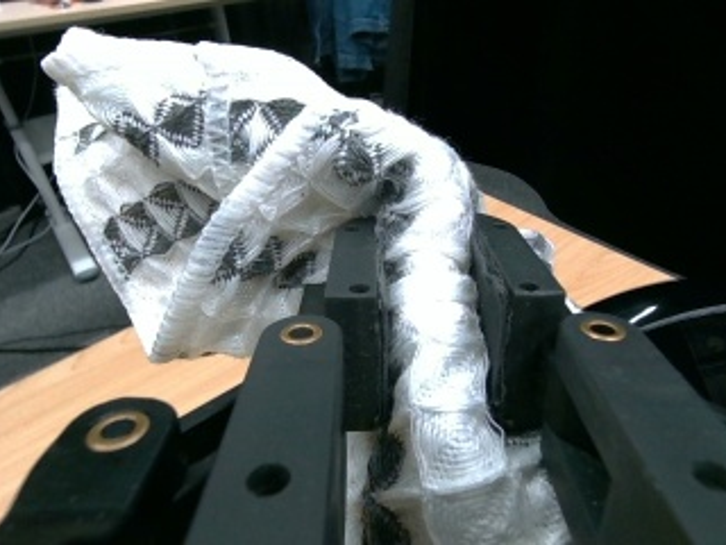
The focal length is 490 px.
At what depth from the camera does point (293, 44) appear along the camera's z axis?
5.887 ft

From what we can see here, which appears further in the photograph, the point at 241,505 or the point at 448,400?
the point at 448,400

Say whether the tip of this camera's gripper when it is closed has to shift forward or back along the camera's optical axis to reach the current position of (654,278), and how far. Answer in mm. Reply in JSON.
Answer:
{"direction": "forward", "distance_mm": 375}

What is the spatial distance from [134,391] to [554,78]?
124.4cm

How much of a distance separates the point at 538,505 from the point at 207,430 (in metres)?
0.052

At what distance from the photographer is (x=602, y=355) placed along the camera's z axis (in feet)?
0.224

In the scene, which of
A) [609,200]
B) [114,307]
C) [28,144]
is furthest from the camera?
[28,144]

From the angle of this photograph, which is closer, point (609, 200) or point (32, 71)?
point (609, 200)

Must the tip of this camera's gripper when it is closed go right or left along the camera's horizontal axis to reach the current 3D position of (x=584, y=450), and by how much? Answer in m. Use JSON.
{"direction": "right", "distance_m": 0.023}

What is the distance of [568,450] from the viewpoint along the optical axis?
7.4cm

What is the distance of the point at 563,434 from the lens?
0.075 m

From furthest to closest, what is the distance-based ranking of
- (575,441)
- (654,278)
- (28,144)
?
(28,144) > (654,278) > (575,441)

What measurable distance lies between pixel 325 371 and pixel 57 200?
198.2cm

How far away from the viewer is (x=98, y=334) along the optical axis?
4.558 feet

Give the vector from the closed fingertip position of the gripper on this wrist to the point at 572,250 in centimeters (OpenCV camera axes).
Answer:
(21.8, -1.9, 41.5)

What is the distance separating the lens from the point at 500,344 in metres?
0.082

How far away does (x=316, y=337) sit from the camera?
0.244 ft

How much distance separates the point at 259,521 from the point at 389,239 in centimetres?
6.5

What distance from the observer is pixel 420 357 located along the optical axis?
0.086m

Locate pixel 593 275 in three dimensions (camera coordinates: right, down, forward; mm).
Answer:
(235, 3, 489)

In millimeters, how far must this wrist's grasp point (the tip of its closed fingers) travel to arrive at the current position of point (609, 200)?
1313

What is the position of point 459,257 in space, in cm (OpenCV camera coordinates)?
(2.0, -0.3, 9.9)

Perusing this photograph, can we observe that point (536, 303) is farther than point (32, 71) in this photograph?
No

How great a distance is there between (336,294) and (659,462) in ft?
0.161

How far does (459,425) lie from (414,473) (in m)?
0.010

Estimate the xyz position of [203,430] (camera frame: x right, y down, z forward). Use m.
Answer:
(-0.023, 0.022, 0.071)

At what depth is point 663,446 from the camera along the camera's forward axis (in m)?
0.052
